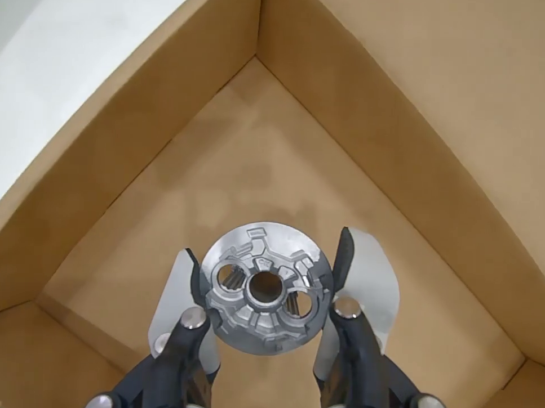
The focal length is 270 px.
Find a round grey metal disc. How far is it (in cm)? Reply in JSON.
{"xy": [266, 289], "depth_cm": 11.2}
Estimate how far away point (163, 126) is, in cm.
14.2
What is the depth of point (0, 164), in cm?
15.3
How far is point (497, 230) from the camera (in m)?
0.126
